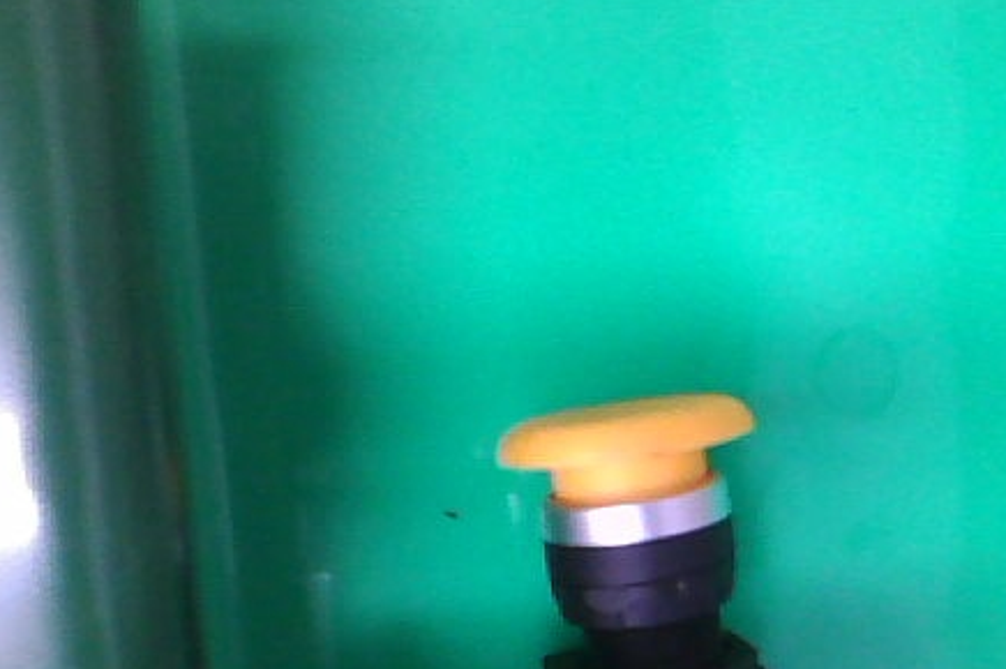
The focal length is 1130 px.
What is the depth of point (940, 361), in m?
0.187
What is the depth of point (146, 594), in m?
0.117
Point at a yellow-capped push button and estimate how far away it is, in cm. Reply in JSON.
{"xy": [633, 450], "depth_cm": 13.6}
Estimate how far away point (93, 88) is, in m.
0.116
